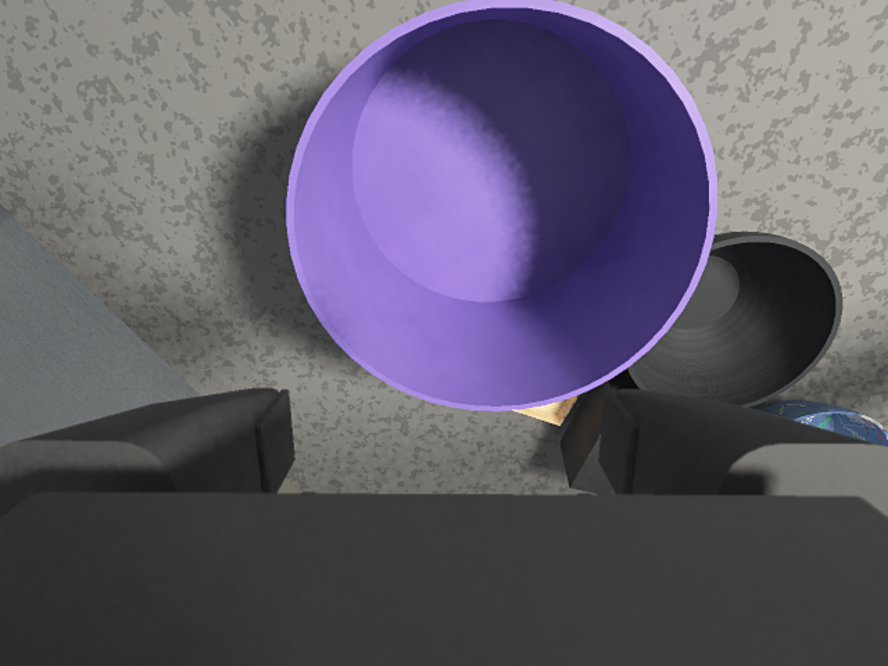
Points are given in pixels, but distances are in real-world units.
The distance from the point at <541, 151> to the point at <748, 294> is 187 mm.
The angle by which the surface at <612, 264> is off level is 88°.
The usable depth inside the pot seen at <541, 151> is 122 mm.
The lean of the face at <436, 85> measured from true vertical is 90°.
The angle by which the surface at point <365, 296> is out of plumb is 1°.
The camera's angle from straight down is 31°.
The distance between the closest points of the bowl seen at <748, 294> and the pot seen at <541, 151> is 13 mm.
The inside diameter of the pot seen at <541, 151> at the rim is 190 mm.
